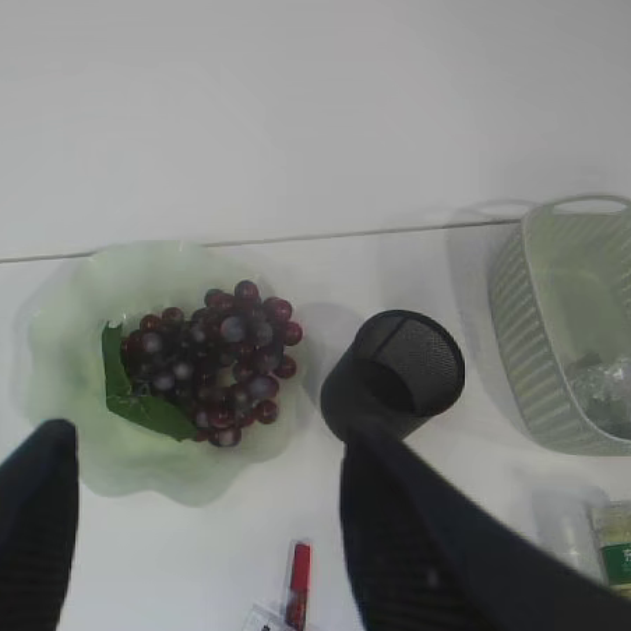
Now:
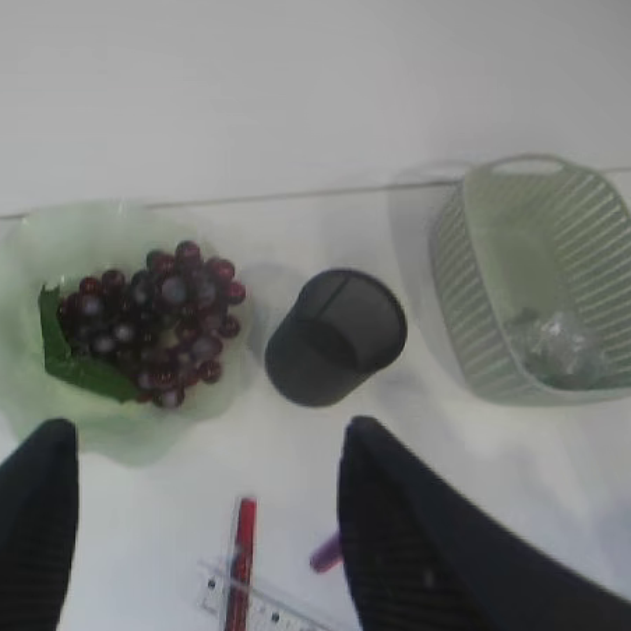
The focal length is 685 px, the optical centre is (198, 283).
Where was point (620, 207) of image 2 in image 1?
out of view
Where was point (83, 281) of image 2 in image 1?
[143, 319]
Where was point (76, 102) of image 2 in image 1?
[138, 146]
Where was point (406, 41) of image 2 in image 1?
[463, 82]
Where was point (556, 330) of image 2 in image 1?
[619, 375]
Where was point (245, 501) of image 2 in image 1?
[299, 546]
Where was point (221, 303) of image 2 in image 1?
[277, 343]
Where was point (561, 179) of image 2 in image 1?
[625, 219]
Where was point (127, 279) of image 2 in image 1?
[187, 318]
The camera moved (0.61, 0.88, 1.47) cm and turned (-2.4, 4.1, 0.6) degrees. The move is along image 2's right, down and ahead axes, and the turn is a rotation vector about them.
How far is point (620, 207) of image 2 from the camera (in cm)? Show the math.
Same point in image 1: out of view, so can't triangulate
Depth: about 59.6 cm
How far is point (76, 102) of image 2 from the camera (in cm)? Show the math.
Same point in image 1: (138, 146)
Lens distortion: small
Without the rotation = (138, 146) rotated by (2.4, -4.1, -0.6) degrees = (86, 115)
Parallax in y = 115 - 102 = 13 px
Pixels from centre = 115 - 283 = -168 px
Depth = (focal length * move down - pixels from centre * move ahead) / parallax = (685 * 0.88 - (-168) * 1.47) / 13 = (602.8 - (-246.96)) / 13 = 849.76 / 13 = 65.4 cm
